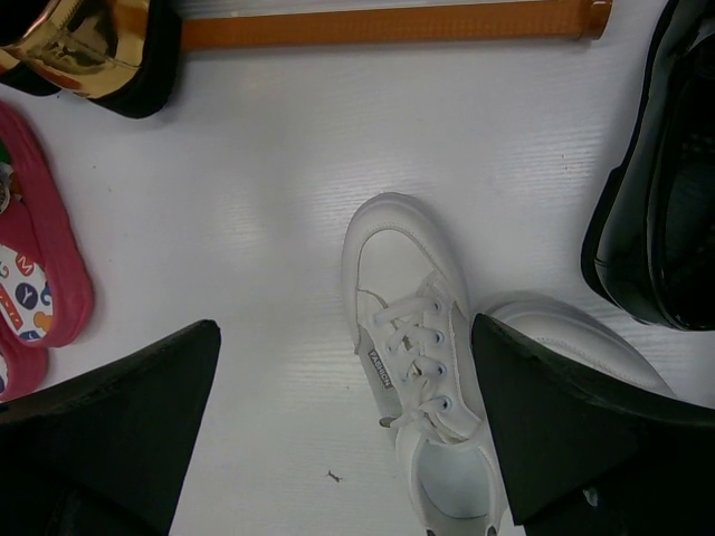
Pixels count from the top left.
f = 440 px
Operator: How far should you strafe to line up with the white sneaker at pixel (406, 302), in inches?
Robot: Close to 1.4 inches to the right.
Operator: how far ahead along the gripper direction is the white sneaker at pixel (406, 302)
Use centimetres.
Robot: Close to 8.0 centimetres.
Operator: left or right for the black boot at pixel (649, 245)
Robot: Right for the black boot at pixel (649, 245).
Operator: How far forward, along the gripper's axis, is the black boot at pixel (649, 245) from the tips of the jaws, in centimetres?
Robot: 6.2 centimetres or so.
